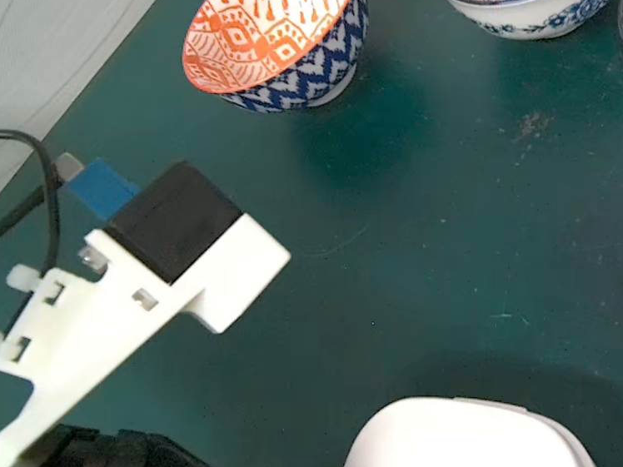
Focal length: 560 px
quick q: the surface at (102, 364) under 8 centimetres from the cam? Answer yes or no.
No.
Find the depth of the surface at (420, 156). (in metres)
Its depth is about 0.312 metres.
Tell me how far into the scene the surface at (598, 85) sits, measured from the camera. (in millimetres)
The surface at (598, 85) sits about 267 millimetres away.
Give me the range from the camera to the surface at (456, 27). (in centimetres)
34.8 centimetres from the camera.
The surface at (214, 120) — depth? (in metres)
Approximately 0.440 metres.
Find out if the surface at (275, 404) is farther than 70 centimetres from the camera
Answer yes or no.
No.
